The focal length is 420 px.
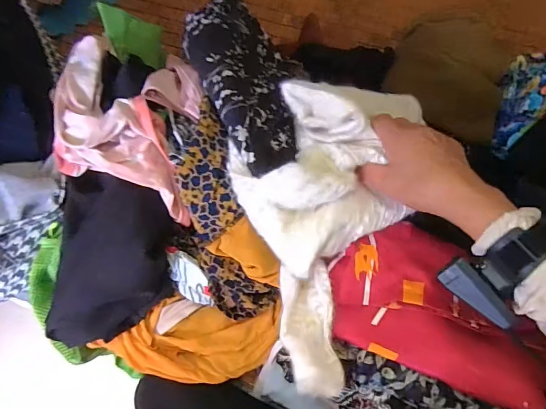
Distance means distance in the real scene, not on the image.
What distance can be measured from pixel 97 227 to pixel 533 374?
1.547 feet

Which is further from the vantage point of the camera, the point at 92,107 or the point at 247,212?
the point at 92,107

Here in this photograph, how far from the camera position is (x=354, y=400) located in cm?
42.9

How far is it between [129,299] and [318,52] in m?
0.513

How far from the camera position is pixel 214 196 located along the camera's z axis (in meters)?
0.433

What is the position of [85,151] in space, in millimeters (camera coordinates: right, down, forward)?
(-193, -54, 424)

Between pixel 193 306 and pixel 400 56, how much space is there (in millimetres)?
541

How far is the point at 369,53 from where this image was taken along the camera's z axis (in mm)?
724

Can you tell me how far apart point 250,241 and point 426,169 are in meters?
0.188

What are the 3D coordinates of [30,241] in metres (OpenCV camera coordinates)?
(-0.293, 0.045, 0.496)

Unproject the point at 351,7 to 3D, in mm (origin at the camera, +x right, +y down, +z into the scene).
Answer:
(172, -431, 905)

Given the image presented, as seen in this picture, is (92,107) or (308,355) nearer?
(308,355)

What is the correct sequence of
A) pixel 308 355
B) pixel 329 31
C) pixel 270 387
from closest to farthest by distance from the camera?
pixel 308 355 → pixel 270 387 → pixel 329 31

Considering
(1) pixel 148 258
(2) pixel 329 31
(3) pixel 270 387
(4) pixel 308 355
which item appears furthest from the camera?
(2) pixel 329 31

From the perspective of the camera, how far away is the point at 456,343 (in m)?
0.413

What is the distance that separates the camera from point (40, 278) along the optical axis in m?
0.486

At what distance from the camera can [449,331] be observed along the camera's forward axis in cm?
41.5

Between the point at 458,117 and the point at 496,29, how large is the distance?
0.331 meters

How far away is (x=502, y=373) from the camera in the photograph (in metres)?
0.408

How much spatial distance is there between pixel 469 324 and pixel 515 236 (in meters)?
0.119

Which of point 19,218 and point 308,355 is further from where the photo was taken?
point 19,218

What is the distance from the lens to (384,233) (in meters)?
0.465

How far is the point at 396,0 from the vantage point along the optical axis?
3.018 ft
